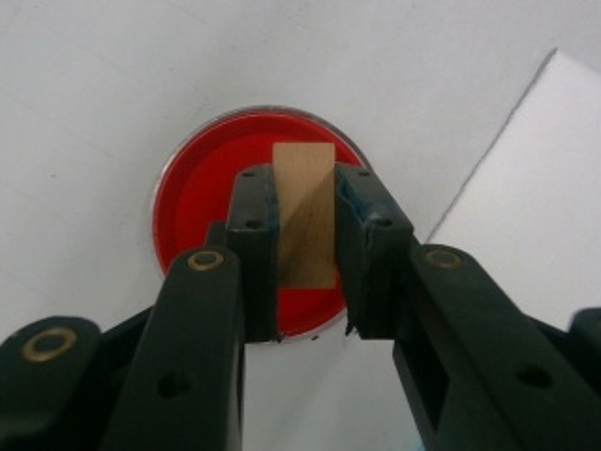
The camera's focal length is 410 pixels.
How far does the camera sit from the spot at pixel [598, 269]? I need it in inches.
It's 5.8 in away.
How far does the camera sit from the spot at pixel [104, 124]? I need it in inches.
It's 5.9 in away.
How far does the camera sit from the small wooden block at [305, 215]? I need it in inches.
It's 4.0 in away.
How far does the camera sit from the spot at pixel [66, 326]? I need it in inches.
It's 2.4 in away.
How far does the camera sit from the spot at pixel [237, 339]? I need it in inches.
It's 2.4 in away.
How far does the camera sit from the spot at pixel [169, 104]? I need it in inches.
It's 5.9 in away.
